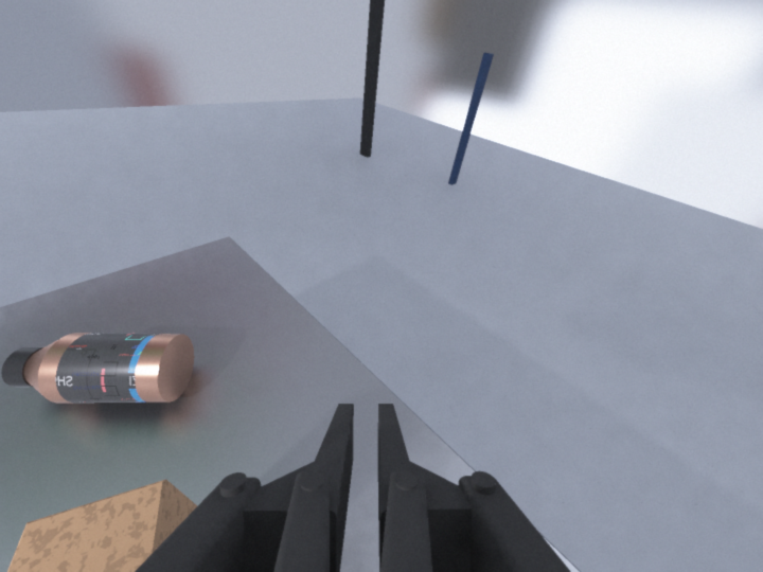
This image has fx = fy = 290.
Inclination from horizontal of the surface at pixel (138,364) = 30°
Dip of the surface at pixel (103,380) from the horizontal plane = 55°
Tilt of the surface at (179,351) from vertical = 0°
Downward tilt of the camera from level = 41°
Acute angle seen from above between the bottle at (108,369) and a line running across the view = 4°
